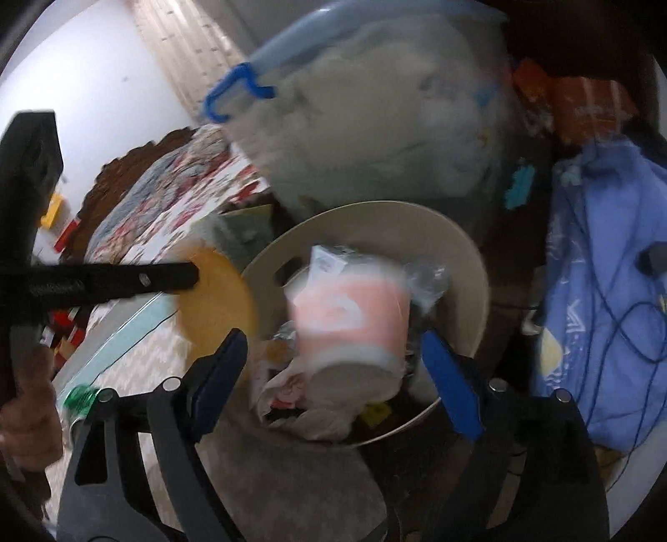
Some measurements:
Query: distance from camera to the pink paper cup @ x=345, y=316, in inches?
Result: Estimated at 5.7 in.
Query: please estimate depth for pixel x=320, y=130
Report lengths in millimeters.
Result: Pixel x=320, y=130 sits about 251 mm away.
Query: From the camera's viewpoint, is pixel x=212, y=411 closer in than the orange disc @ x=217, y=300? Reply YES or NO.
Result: YES.
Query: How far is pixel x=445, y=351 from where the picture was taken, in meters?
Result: It's roughly 0.091 m from the lens.
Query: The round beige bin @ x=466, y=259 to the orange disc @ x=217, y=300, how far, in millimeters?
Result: Around 166 mm.
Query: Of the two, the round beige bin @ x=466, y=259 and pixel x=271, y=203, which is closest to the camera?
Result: The round beige bin @ x=466, y=259, by the look of it.
